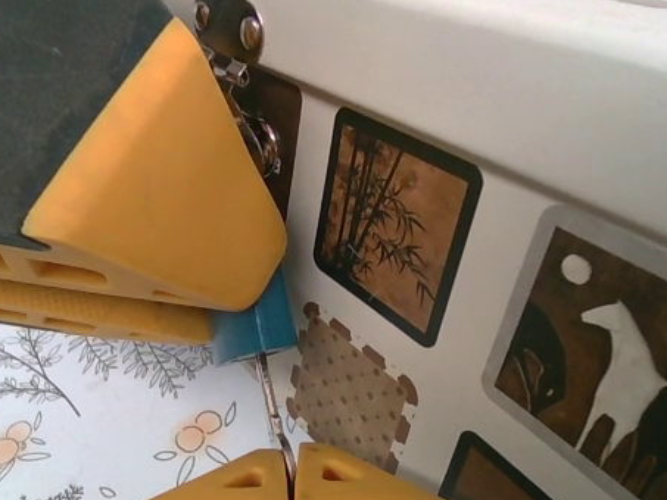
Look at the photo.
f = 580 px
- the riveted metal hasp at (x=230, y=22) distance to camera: 9.7 centimeters
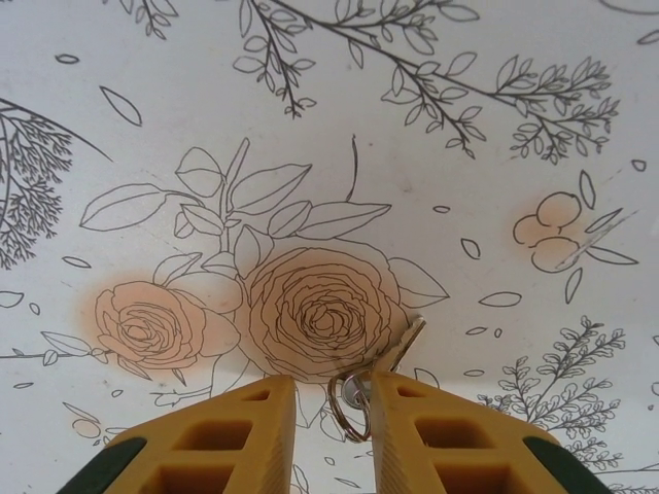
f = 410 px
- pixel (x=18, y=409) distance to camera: 11.1 centimeters
